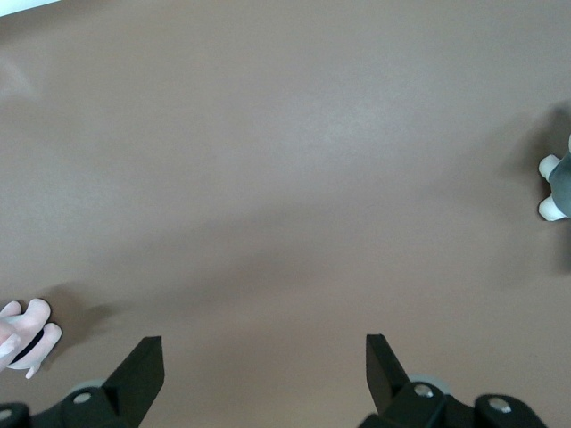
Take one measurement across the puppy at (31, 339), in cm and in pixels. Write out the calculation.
Physical size ~ 15.0 cm
Opposite edges: (31, 300), (31, 377)
Size in the image = 377 - 300 = 77 px
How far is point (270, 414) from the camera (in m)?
0.68
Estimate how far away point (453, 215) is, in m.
0.60
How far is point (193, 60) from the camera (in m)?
0.58
